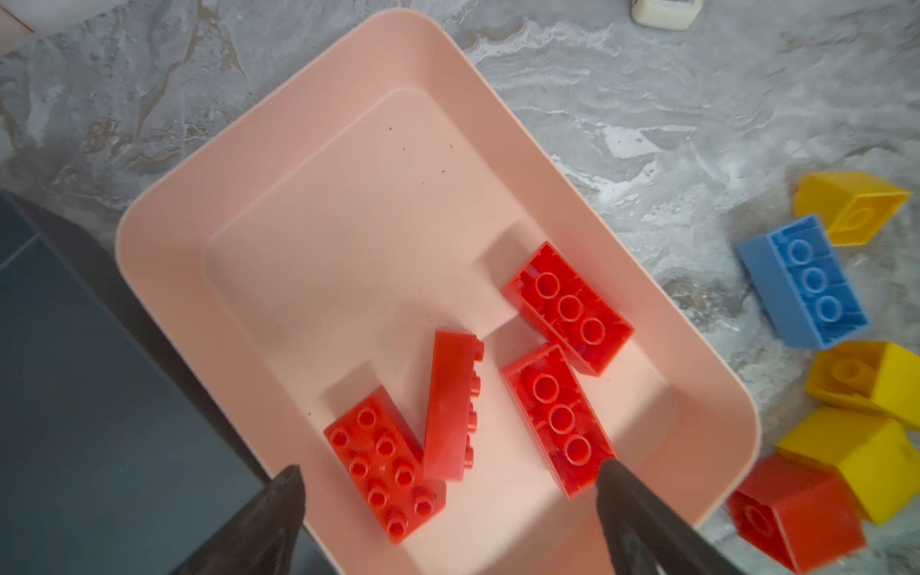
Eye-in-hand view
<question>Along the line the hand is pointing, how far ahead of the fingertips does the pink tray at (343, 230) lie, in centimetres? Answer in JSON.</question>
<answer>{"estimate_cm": 12.4}</answer>
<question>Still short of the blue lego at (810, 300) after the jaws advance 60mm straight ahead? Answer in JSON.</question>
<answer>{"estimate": true}</answer>
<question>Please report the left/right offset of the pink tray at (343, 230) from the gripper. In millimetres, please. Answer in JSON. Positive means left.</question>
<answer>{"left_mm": 61}</answer>
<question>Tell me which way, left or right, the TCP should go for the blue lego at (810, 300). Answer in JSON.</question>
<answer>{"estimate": "right"}</answer>
